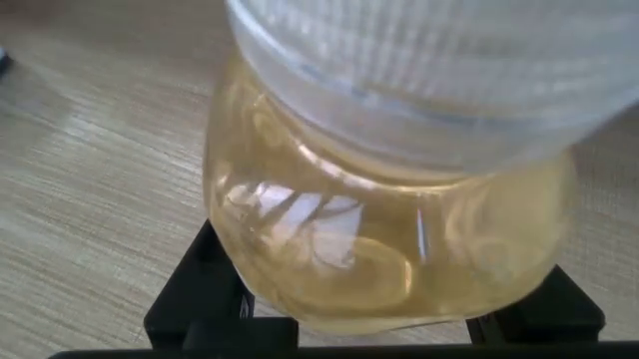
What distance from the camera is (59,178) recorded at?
0.218 m

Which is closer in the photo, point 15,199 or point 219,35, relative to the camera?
point 15,199

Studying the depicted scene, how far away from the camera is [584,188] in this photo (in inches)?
8.39

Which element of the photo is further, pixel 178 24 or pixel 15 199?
pixel 178 24

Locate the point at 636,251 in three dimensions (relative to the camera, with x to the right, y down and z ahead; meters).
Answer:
(0.194, 0.045, 0.198)

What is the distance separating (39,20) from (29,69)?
0.186 feet

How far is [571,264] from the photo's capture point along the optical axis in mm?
195

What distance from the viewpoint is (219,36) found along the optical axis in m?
0.272

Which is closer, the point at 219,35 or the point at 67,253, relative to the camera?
the point at 67,253

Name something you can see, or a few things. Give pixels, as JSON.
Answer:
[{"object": "bottle", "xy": [388, 208]}]

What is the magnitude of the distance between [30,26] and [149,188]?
0.202 metres

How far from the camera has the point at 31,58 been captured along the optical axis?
262 mm

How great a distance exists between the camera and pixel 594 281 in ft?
0.626

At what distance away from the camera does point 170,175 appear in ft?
0.717

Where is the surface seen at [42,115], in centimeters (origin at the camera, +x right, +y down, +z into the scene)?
(-20.4, -4.6, 23.9)

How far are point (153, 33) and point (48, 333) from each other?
0.229 metres

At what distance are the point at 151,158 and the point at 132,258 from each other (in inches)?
2.71

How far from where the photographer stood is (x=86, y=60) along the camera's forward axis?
0.859 ft
